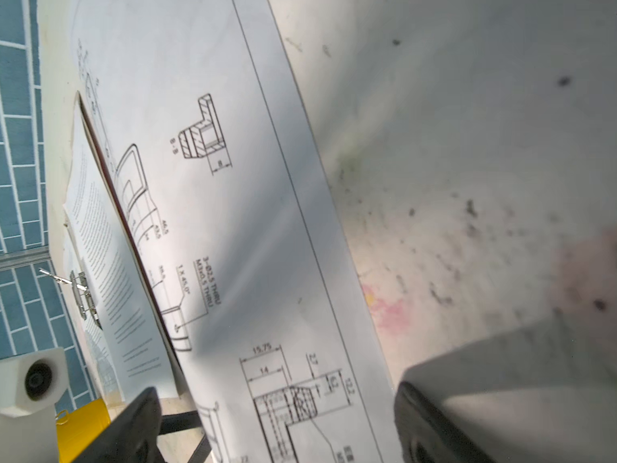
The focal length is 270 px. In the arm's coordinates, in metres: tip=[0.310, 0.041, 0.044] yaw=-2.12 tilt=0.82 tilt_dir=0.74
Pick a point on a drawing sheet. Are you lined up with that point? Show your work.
Drawing sheet: at (236, 200)
Where the gripper would land if lowered straight down: (312, 363)
Gap right in the picture: about -0.034 m
Gap up in the picture: about 0.060 m
Picture right, in the arm's axes = (cos(yaw), sin(yaw)) = (cos(-2.12), sin(-2.12)) = (-0.522, -0.853)
Picture up, in the arm's axes = (-sin(yaw), cos(yaw)) = (0.853, -0.522)
Move = gap right * picture right + gap up * picture up = -0.034 * (-0.522, -0.853) + 0.060 * (0.853, -0.522) = (0.069, -0.002) m
Target = tip + move = (0.310, 0.041) + (0.069, -0.002) = (0.379, 0.039) m
Distance to move = sqrt(0.069^2 + (-0.002)^2) = 0.069 m
Lined up (within 0.02 m)? 0.069 >= 0.02, so no
